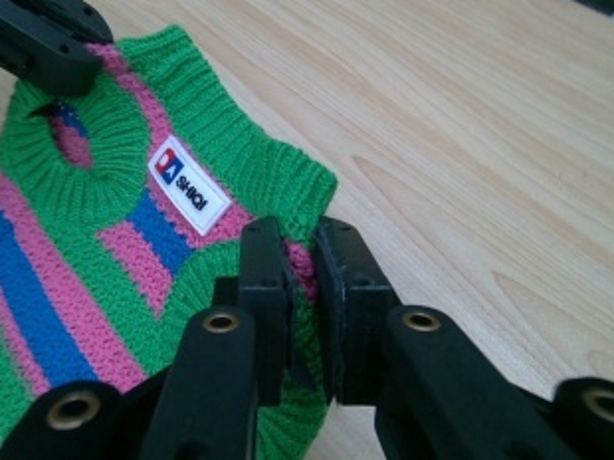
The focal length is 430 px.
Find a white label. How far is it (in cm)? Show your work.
Location: (199, 197)
Opposite edges: (171, 199), (204, 170)
Size in pixels = sqrt((204 - 171)^2 + (199 - 170)^2) = 44 px
Real size: about 1.6 cm
Distance = focal length * real size / size in pixels = 430 * 1.6 / 44 = 15.6 cm
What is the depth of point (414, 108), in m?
0.21
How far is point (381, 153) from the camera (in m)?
0.20
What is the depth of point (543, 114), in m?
0.21
